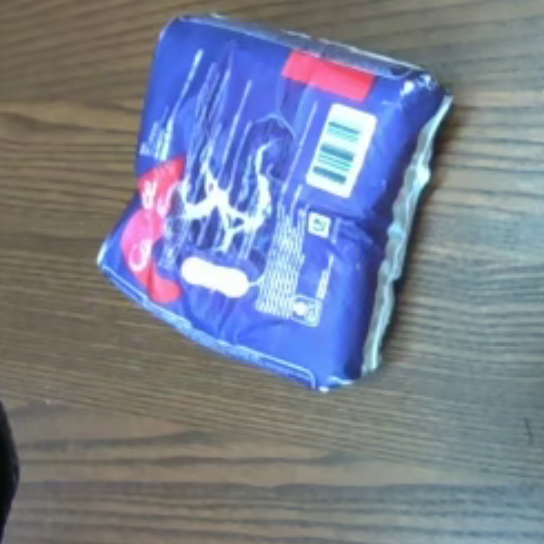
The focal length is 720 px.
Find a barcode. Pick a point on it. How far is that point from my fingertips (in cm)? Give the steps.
Where the fingertips would meet: pixel (356, 438), depth ~ 9.5 cm
Barcode: pixel (347, 134), depth ~ 27.7 cm
Ahead = object depth - fingertip depth = 27.7 - 9.5 = 18.2 cm
Right of the fingertips ~ -0.4 cm
Down from the fingertips ~ -5.0 cm
Total distance = sqrt(ahead**2 + right**2 + down**2) = sqrt(18.2**2 + (-0.4)**2 + (-5.0)**2) = 18.9 cm
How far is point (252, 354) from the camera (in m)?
0.287
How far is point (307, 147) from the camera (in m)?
0.280
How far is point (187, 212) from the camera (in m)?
0.295
